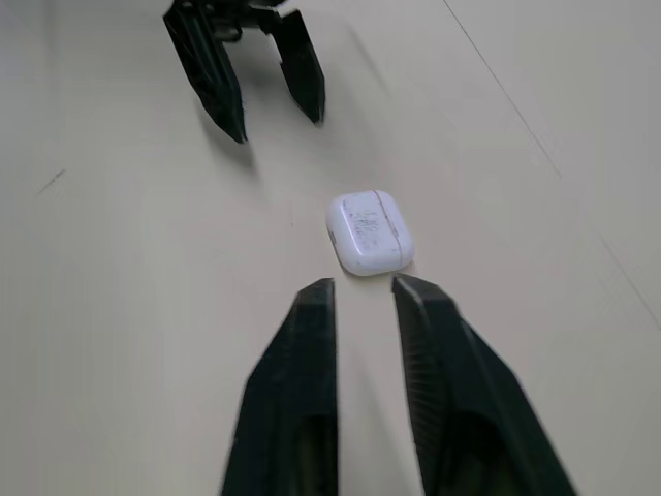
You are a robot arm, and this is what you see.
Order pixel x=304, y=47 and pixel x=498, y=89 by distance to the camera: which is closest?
Pixel x=304, y=47.
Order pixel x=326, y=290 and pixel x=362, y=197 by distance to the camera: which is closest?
Pixel x=326, y=290.
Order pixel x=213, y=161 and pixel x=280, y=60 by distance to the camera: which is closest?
Pixel x=213, y=161.
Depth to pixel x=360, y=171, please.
272 millimeters.
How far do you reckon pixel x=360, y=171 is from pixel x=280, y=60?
114 millimeters.
